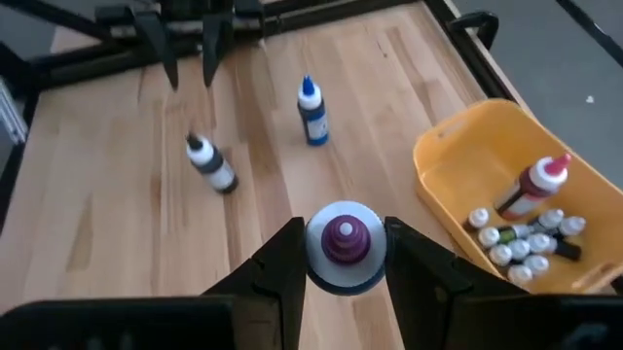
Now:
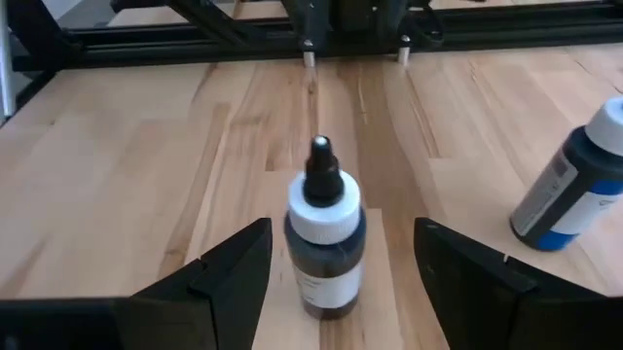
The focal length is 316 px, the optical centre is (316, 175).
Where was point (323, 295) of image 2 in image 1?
[213, 181]
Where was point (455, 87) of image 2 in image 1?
[290, 60]
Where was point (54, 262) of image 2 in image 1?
[100, 201]
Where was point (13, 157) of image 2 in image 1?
[46, 158]
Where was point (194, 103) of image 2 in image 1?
[139, 102]
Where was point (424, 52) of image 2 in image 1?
[275, 35]
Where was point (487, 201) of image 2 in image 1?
[296, 128]
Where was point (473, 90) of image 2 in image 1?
[301, 60]
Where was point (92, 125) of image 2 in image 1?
[83, 129]
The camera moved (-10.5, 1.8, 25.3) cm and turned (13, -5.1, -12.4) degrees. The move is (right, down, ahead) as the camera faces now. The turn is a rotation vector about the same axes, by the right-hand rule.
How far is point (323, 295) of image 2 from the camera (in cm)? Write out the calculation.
Same point in image 1: (213, 181)
Lens distortion: small
Without the rotation = (213, 181) rotated by (-13, 5.1, 12.4) degrees = (235, 233)
Parallax in x = 235 - 323 = -88 px
Pixels from centre = 235 - 316 = -81 px
Depth = (focal length * move right - pixels from centre * move ahead) / parallax = (316 * (-10.5) - (-81) * 25.3) / (-88) = (-3318 - (-2049.3)) / (-88) = -1268.7 / (-88) = 14.4 cm
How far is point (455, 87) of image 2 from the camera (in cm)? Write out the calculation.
Same point in image 1: (290, 60)
Lens distortion: small
Without the rotation = (290, 60) rotated by (-13, 5.1, 12.4) degrees = (335, 136)
Parallax in x = 335 - 455 = -120 px
Pixels from centre = 335 - 316 = 19 px
Depth = (focal length * move right - pixels from centre * move ahead) / parallax = (316 * (-10.5) - 19 * 25.3) / (-120) = (-3318 - 480.7) / (-120) = -3798.7 / (-120) = 31.7 cm
